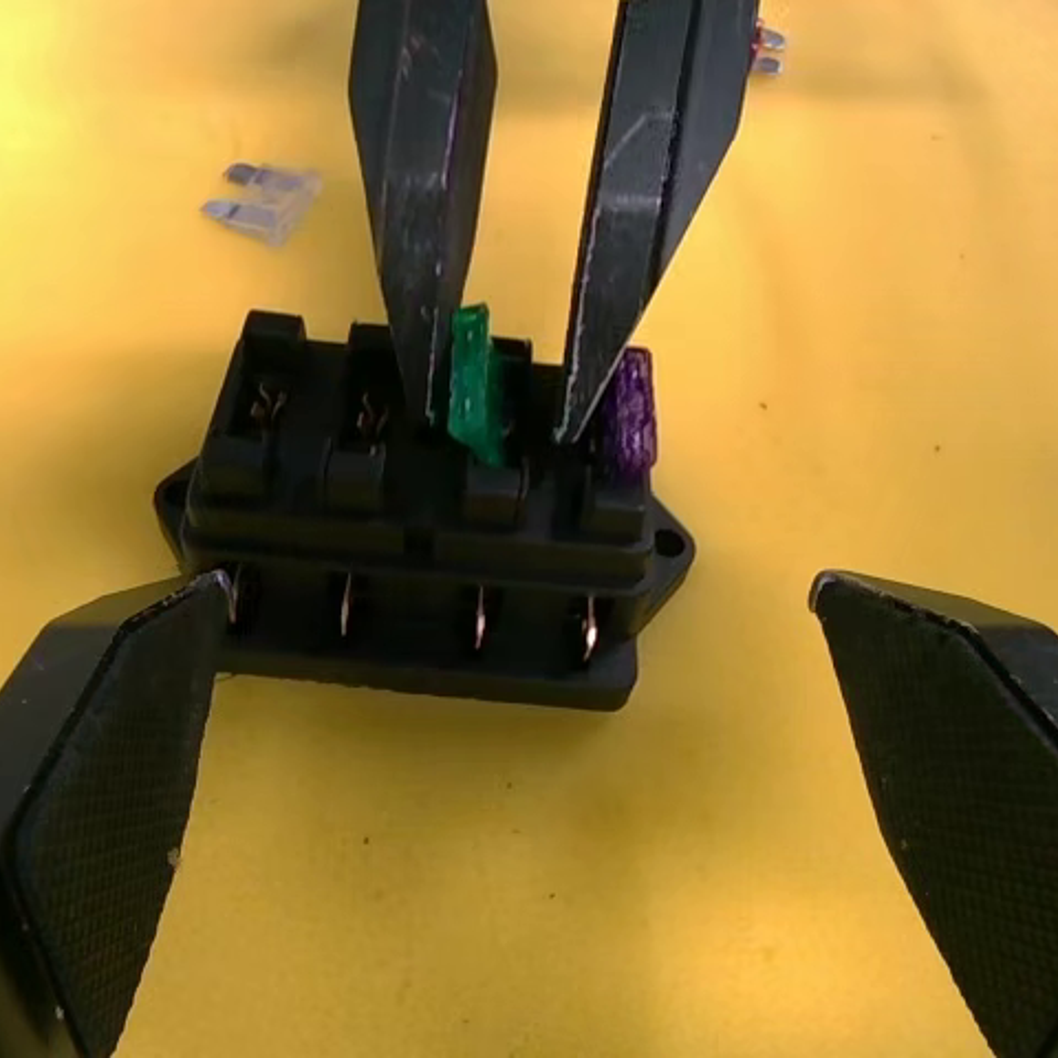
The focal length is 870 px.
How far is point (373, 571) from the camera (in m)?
0.12
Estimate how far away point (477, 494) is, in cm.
11.0
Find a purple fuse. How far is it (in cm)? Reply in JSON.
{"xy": [629, 406], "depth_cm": 11.2}
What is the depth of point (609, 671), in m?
0.12
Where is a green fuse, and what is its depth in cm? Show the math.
Position in the image: (477, 402)
Endpoints: (476, 305), (476, 457)
Size in pixels = 457 - 305 = 152 px
Actual size ≈ 2.0 cm
Depth = focal length * actual size / size in pixels = 870 * 2.0 / 152 = 11.4 cm
